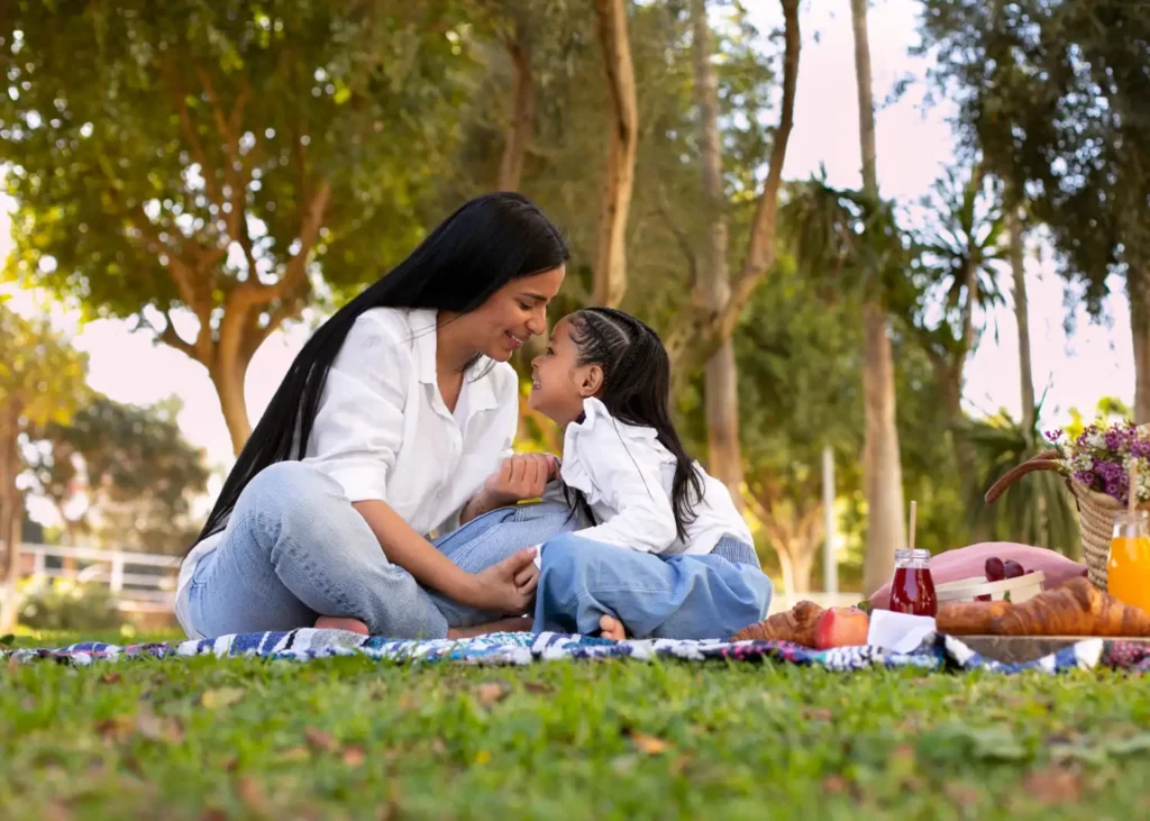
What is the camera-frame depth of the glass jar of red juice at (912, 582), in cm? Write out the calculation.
Edge pixels: (913, 548), (914, 615)
Real size across the view: about 18.9 cm
Size in pixels = sqrt((914 - 913)^2 + (615 - 548)^2) = 67 px
Focal length: about 1370 px
Distance = focal length * real size / size in pixels = 1370 * 18.9 / 67 = 386.5 cm
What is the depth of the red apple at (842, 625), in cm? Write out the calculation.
Edge pixels: (815, 629), (869, 629)
Real size across the view: about 14.4 cm
Size in pixels = 869 - 815 = 54 px
Distance = focal length * real size / size in pixels = 1370 * 14.4 / 54 = 365.3 cm
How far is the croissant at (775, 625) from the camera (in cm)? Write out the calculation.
Edge pixels: (733, 636), (815, 644)
Real size across the view: about 23.0 cm
Size in pixels = sqrt((815 - 733)^2 + (644 - 636)^2) = 82 px
Distance = focal length * real size / size in pixels = 1370 * 23.0 / 82 = 384.3 cm
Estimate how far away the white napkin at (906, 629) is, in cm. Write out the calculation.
Edge pixels: (869, 623), (934, 633)
Real size across the view: about 17.7 cm
Size in pixels = sqrt((934 - 869)^2 + (633 - 623)^2) = 66 px
Distance = focal length * real size / size in pixels = 1370 * 17.7 / 66 = 367.4 cm
